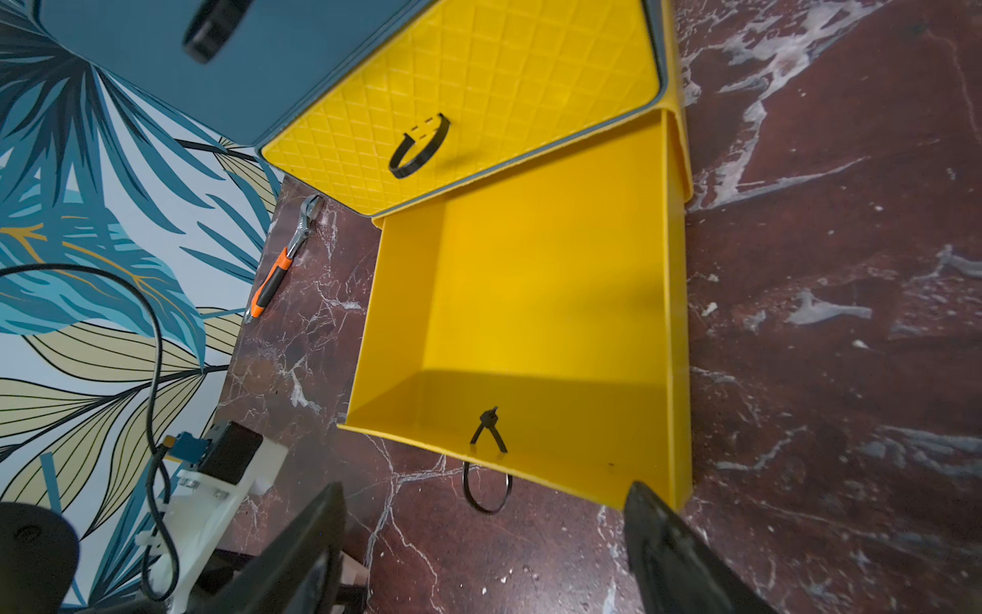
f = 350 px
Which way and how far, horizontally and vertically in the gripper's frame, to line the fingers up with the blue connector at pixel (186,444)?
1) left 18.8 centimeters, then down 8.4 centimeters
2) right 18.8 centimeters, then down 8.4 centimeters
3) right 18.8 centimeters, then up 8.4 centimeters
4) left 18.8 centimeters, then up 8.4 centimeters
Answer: 1
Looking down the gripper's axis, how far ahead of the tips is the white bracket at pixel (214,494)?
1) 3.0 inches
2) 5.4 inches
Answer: 1
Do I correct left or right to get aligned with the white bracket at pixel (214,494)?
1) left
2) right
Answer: 1
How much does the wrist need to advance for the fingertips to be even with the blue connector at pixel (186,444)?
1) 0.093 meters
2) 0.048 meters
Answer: 1
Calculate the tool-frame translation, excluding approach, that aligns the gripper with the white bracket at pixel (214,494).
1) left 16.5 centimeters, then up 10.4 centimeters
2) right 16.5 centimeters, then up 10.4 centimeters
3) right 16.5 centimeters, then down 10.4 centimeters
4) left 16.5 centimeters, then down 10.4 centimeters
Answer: 4
